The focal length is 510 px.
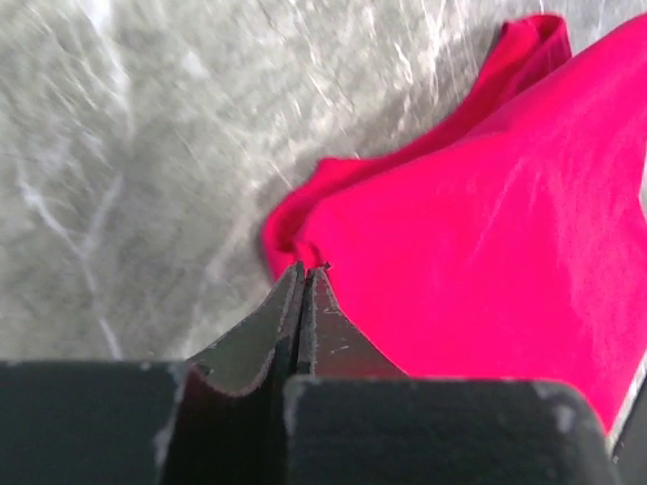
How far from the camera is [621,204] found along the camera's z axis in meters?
0.30

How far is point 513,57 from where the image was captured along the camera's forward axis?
272mm

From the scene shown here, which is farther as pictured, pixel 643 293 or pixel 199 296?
pixel 643 293

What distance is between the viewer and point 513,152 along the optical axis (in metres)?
0.22

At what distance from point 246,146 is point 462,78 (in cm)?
13.4

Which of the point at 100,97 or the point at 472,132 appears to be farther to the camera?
the point at 472,132

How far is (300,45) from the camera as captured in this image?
0.673 feet

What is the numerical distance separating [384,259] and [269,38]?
3.95 inches

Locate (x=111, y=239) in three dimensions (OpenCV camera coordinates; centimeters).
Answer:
(-7.0, -0.1, 16.8)

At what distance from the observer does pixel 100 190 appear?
0.17 metres

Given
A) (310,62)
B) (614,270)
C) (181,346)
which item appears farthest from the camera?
(614,270)

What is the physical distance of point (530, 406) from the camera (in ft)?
0.11

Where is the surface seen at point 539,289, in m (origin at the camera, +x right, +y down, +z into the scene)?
(0.113, 0.025, 0.264)

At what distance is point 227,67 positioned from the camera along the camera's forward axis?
0.19 meters

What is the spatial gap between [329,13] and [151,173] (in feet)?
0.34

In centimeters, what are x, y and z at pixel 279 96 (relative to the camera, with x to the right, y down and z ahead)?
(-1.8, -5.9, 20.1)

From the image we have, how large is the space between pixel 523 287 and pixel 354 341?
0.19m

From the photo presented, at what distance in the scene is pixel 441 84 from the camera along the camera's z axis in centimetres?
25.3

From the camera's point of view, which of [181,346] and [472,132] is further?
[472,132]

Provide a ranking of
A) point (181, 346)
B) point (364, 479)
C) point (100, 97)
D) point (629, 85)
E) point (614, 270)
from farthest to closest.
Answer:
1. point (614, 270)
2. point (629, 85)
3. point (181, 346)
4. point (100, 97)
5. point (364, 479)

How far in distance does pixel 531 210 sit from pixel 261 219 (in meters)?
0.14

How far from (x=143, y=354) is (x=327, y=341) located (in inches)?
4.25

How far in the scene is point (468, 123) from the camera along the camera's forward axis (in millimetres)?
251
